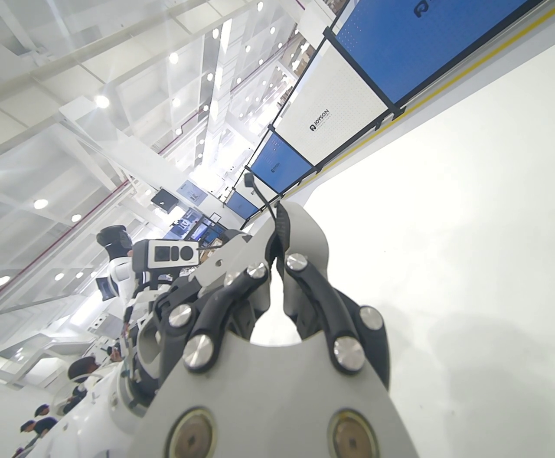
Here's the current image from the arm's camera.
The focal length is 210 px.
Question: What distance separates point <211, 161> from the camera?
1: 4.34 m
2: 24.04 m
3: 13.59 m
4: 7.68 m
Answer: 4: 7.68 m

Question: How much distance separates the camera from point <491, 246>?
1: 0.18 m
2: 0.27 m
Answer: 1: 0.18 m

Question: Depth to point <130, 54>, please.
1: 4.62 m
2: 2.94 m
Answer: 1: 4.62 m

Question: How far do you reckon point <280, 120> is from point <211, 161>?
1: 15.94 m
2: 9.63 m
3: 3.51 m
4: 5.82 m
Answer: 4: 5.82 m

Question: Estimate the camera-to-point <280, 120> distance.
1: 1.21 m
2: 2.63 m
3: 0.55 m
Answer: 2: 2.63 m

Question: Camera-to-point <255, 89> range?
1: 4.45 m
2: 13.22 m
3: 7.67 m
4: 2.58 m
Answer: 3: 7.67 m

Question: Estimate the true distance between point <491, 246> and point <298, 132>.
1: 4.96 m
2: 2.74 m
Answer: 2: 2.74 m

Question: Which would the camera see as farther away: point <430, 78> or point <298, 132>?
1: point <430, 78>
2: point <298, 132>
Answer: 2: point <298, 132>

